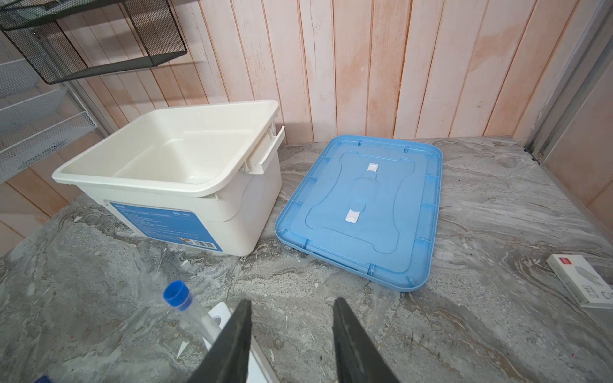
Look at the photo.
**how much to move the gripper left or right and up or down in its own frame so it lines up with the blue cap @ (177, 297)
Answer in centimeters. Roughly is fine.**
left 8 cm, down 5 cm

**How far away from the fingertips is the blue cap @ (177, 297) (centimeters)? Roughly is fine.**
11 cm

